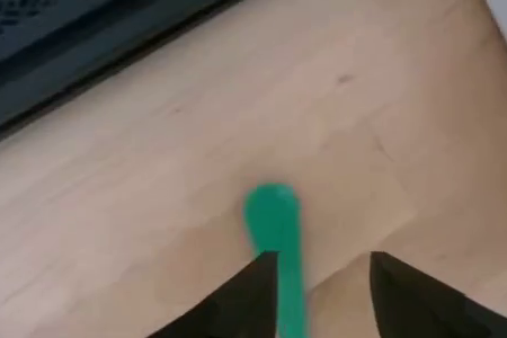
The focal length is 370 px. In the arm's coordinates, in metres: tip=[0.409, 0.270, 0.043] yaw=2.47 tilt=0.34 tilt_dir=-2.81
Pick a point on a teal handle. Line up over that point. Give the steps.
Teal handle: pixel (272, 203)
Going straight down, the gripper lands at: (303, 247)
Gap right in the picture ≈ -0.013 m
Gap up in the picture ≈ 0.018 m
Picture right, in the arm's axes = (cos(yaw), sin(yaw)) = (cos(2.47), sin(2.47)) = (-0.783, 0.622)
Picture up, in the arm's axes = (-sin(yaw), cos(yaw)) = (-0.622, -0.783)
Move = gap right × picture right + gap up × picture up = -0.013 × (-0.783, 0.622) + 0.018 × (-0.622, -0.783) = (-0.001, -0.022) m
Target = tip + move = (0.409, 0.270) + (-0.001, -0.022) = (0.408, 0.248) m
Length of the move = √((-0.001)² + (-0.022)²) = 0.022 m
Lined up already (within 0.02 m)? 0.022 ≥ 0.02, so no
